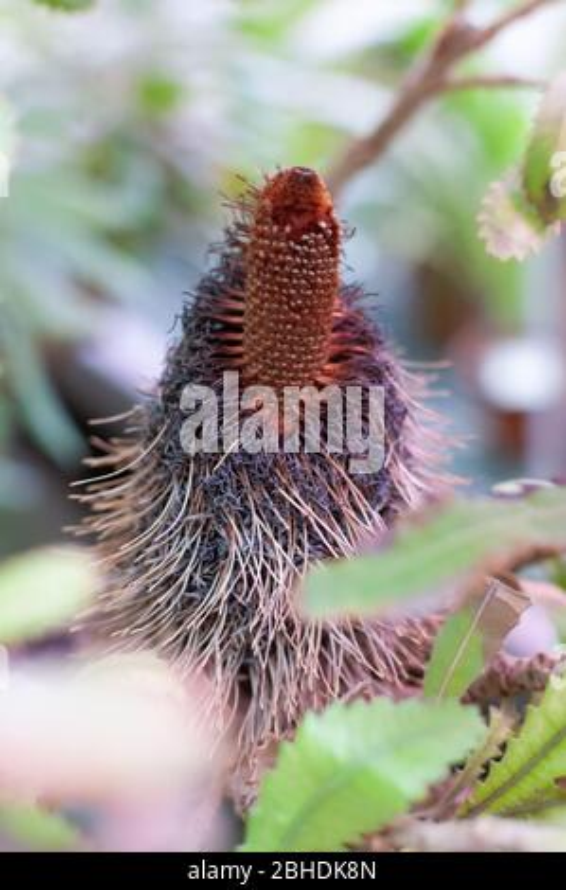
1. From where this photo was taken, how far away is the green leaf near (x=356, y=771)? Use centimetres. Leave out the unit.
34.3
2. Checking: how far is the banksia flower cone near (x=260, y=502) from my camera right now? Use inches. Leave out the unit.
17.1
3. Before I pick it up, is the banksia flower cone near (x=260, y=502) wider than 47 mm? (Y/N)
Y
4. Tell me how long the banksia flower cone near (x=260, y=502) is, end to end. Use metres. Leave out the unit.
0.141
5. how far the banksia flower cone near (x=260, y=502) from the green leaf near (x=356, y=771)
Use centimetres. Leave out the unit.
10.4
